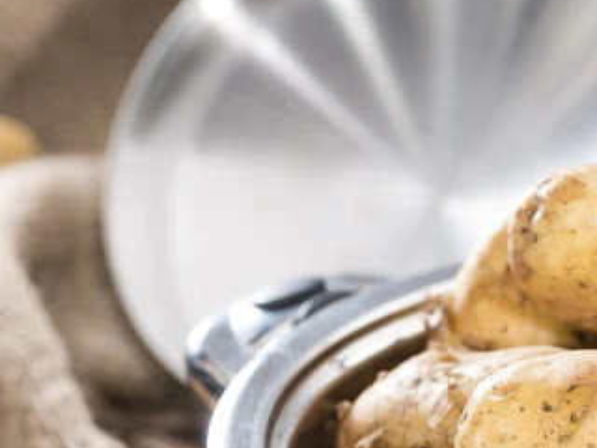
Input: Distance of the pot handle seen at 256,327 from the lens? In centimetres, please.
Output: Roughly 64 cm
